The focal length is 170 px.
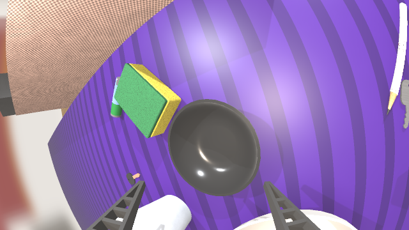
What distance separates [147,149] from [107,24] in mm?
588

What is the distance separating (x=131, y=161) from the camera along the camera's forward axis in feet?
0.958

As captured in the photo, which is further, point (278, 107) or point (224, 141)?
point (224, 141)

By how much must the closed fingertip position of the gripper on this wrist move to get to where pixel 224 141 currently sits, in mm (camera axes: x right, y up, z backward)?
(23, 24, -70)

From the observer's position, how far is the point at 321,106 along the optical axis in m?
0.137

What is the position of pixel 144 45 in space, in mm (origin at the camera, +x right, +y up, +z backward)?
(-94, 110, -235)

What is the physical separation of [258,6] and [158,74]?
0.160 meters

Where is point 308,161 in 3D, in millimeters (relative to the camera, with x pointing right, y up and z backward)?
(110, -49, -149)

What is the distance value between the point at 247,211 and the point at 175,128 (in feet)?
0.470

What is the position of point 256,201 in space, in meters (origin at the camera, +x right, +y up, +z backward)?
(0.065, -0.108, -0.182)

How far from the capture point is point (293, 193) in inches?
6.26

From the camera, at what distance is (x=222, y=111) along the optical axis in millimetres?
176

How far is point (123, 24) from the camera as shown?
1.910 feet

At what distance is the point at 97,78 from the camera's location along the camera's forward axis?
12.58 inches

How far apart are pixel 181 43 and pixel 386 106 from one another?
255 mm

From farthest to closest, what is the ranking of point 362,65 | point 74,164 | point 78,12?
point 74,164 > point 78,12 > point 362,65

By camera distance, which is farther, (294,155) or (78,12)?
(78,12)

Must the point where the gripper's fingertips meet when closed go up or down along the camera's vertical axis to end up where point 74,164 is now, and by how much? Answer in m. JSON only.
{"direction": "down", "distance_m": 0.147}

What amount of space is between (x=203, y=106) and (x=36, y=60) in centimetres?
86.4

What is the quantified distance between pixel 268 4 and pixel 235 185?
200mm

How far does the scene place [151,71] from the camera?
234mm

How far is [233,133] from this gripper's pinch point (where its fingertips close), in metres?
0.078

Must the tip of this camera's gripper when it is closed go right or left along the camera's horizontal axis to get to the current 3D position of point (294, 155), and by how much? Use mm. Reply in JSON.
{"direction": "right", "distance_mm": 95}

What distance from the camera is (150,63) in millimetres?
232

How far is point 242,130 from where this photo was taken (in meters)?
0.173

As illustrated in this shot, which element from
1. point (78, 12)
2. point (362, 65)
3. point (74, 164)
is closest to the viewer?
point (362, 65)
